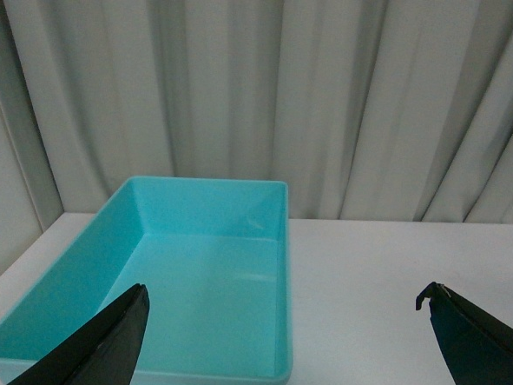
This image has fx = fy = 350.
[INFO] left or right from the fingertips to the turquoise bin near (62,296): Left
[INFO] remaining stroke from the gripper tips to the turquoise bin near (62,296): 187 mm
